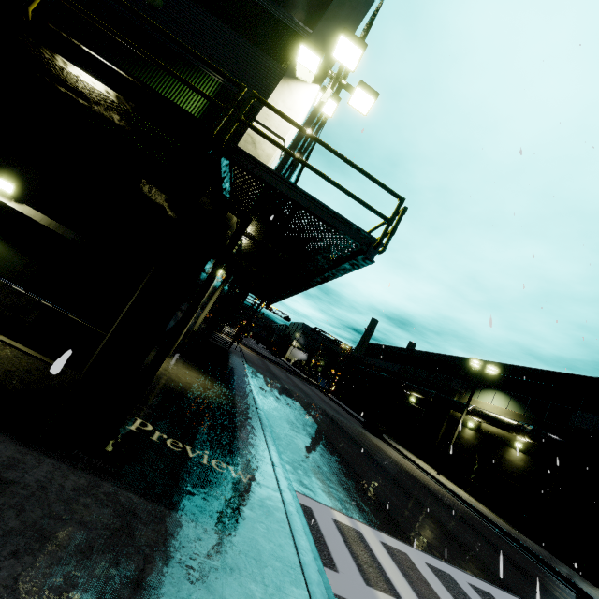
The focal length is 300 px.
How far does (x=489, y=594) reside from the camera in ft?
25.4

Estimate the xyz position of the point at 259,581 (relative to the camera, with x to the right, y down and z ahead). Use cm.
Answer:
(-49, 348, 369)

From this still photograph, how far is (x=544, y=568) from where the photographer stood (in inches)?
542

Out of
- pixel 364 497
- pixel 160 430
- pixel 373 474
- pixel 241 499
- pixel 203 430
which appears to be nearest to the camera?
pixel 241 499

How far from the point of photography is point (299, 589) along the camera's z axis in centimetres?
394

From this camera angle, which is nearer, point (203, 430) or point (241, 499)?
point (241, 499)

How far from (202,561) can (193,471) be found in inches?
74.2

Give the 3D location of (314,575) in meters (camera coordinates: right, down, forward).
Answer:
(0.21, 3.97, 4.31)

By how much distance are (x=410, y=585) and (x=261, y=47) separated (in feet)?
44.0

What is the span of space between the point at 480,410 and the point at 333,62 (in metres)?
26.3

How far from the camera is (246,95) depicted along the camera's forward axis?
8.11m

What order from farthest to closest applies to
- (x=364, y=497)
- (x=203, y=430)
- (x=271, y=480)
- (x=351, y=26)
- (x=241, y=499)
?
(x=364, y=497) → (x=351, y=26) → (x=203, y=430) → (x=271, y=480) → (x=241, y=499)

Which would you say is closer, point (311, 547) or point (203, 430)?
point (311, 547)

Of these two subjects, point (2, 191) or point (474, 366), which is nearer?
point (2, 191)

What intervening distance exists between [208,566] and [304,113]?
9.85m

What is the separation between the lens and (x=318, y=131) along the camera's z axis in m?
17.0

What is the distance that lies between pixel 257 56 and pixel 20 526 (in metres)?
10.5

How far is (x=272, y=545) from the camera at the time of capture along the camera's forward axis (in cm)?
450

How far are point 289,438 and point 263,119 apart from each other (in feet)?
36.0

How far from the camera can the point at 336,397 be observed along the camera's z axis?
52.5 metres

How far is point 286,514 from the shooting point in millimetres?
5547

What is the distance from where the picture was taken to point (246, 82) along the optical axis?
8141 millimetres

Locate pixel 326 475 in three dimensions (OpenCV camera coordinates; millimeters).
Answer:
(875, 5785, 9820)
